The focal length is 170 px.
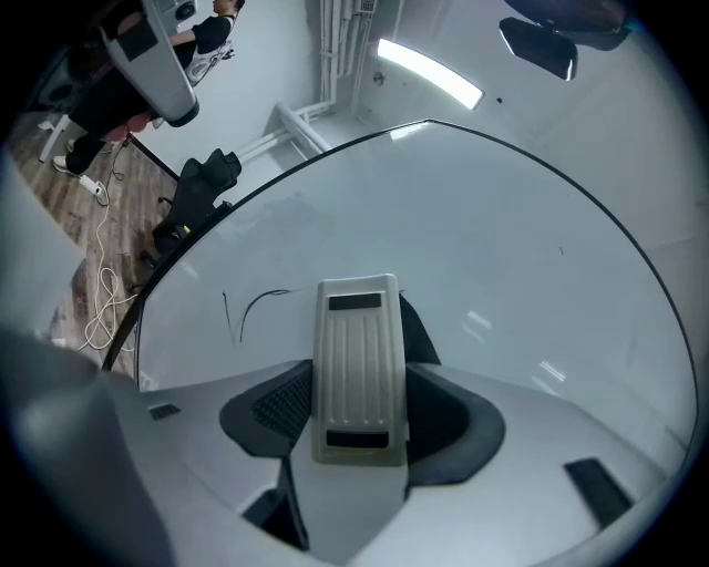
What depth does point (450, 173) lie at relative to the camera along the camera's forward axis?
0.634ft

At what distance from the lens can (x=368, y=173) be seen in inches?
8.78

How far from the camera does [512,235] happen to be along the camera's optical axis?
130 mm

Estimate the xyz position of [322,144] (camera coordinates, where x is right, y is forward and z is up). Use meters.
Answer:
(-0.402, 1.533, 1.546)

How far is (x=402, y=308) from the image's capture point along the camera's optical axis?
12.3cm

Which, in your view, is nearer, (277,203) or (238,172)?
(277,203)

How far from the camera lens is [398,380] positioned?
0.077 metres

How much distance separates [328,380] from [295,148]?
9.322 ft

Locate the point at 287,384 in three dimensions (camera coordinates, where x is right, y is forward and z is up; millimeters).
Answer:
(-30, 62, -43)

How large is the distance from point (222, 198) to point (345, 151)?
2.441 meters

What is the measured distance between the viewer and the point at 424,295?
12.3cm

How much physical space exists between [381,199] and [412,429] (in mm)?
210

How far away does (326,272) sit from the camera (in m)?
0.150

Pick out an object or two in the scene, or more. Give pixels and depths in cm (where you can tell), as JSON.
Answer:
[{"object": "tiny fleck", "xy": [561, 251]}, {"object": "whiteboard", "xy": [500, 220], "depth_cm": 14.1}, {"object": "eraser", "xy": [358, 372], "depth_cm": 8.2}, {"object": "thin dark curved stroke", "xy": [252, 303], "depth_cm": 15.1}]

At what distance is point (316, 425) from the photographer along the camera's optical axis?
72 mm

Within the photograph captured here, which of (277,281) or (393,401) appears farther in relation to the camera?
(277,281)

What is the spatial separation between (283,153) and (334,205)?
8.653 ft

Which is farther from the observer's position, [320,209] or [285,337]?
[320,209]
